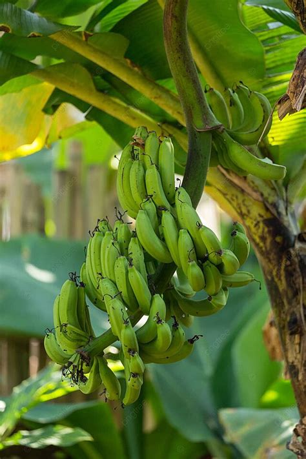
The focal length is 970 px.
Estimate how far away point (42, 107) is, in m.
2.995
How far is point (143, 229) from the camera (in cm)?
194.8
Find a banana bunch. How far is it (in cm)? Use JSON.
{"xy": [135, 274], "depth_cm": 191.4}
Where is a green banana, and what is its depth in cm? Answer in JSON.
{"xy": [126, 183], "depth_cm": 205.9}
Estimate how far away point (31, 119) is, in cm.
301.9
